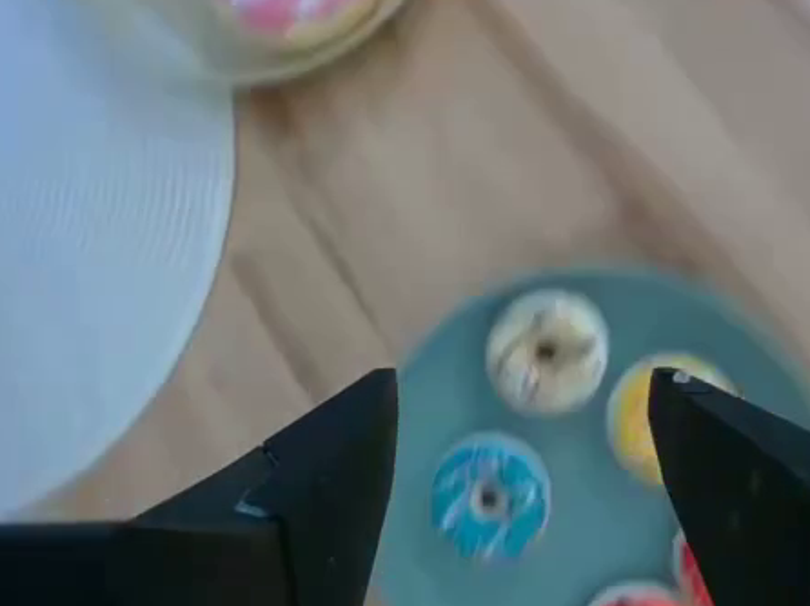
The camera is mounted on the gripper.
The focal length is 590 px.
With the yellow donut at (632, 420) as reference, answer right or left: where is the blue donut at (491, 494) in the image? left
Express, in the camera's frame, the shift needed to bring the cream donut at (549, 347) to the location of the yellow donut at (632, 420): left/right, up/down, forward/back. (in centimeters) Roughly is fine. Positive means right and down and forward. 3, 3, -1
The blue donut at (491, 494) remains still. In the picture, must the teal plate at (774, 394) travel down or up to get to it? down
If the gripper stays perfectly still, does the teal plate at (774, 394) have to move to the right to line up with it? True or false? false
